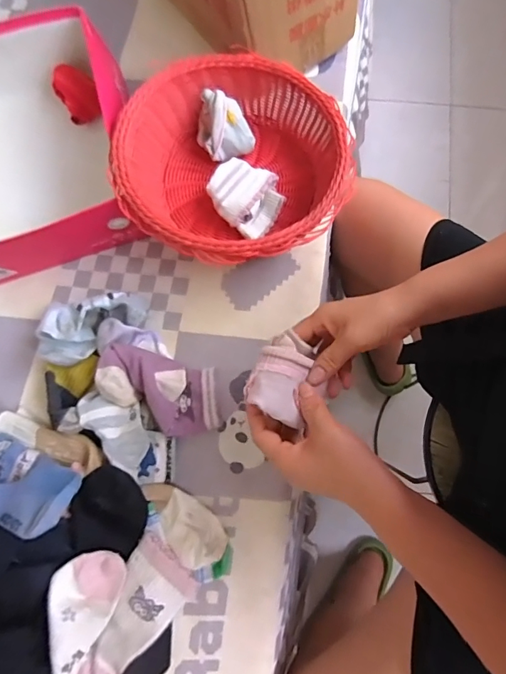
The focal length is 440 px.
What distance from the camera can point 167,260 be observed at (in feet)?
2.031

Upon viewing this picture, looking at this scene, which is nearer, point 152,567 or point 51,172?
point 152,567

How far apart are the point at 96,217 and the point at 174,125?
170mm

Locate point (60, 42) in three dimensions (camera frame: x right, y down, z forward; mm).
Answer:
(-250, -407, 631)

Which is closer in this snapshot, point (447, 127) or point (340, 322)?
point (340, 322)

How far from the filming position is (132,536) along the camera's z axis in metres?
0.532

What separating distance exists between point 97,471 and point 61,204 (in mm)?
406

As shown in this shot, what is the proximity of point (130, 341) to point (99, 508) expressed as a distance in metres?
0.188

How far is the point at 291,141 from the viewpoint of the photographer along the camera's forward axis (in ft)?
1.984

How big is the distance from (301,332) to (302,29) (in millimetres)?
430

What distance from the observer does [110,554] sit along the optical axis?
529mm

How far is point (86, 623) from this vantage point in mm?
510

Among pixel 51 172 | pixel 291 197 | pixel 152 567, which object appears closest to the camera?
pixel 152 567

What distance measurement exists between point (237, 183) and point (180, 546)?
0.425 meters

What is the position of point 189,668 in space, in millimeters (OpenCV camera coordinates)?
(-53, 341, 518)

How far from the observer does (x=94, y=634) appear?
509mm

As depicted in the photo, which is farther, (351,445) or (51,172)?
(51,172)

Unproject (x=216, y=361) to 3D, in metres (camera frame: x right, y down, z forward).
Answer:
(-0.036, 0.025, 0.578)

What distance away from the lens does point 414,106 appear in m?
1.045

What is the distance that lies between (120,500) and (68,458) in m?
0.097

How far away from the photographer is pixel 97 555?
1.730ft

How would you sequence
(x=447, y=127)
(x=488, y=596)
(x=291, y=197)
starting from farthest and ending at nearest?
(x=447, y=127)
(x=291, y=197)
(x=488, y=596)

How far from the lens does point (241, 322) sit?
58.6 cm
